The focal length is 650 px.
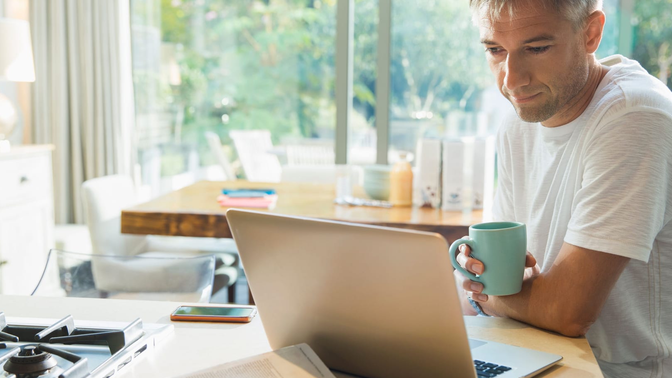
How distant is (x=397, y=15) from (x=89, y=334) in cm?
365

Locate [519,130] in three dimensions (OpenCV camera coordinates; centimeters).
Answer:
(38, -12, 135)

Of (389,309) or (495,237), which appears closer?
(389,309)

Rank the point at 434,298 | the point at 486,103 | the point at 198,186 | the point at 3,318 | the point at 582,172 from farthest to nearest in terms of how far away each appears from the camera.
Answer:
the point at 486,103 → the point at 198,186 → the point at 582,172 → the point at 3,318 → the point at 434,298

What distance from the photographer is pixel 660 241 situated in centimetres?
106

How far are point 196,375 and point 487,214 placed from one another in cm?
170

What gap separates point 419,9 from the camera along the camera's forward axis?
4162 millimetres

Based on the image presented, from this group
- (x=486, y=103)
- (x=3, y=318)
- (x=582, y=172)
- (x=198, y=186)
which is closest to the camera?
(x=3, y=318)

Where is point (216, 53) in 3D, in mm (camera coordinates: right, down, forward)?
(-831, -943, 4506)

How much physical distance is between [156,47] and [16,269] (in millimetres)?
1974

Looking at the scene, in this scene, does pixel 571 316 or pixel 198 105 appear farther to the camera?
pixel 198 105

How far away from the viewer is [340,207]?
2377 mm

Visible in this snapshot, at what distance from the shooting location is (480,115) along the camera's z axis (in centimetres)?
422

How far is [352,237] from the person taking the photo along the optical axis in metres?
0.67

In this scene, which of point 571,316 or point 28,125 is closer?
point 571,316

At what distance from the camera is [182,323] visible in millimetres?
1017

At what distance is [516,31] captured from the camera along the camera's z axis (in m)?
1.11

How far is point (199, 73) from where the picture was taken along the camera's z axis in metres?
4.55

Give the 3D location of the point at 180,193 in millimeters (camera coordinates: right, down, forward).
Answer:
(-641, 20, 2677)

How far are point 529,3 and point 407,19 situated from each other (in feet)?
10.5

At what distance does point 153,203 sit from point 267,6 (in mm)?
2370

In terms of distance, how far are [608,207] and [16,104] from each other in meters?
4.13

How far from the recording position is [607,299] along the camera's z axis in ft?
3.39
